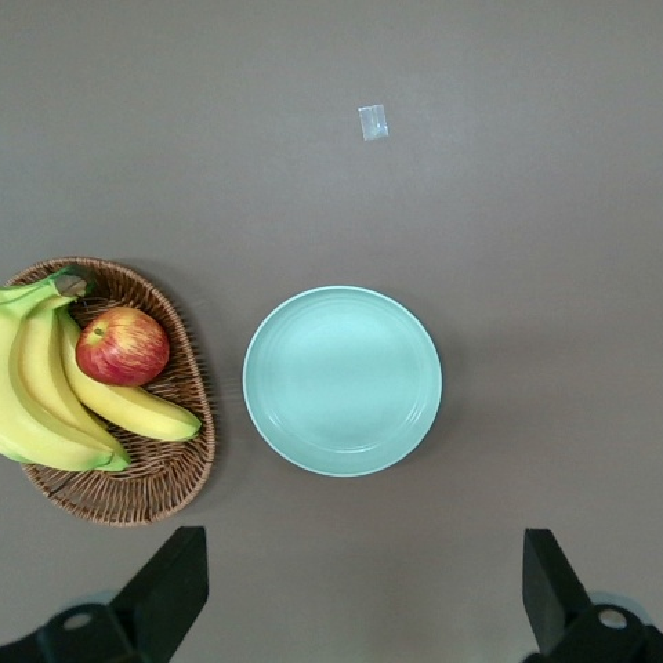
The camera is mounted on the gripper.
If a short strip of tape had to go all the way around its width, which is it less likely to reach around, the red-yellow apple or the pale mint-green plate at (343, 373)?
the pale mint-green plate
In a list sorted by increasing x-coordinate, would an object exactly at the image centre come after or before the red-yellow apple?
after
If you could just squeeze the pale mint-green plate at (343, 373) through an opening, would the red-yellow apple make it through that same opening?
yes
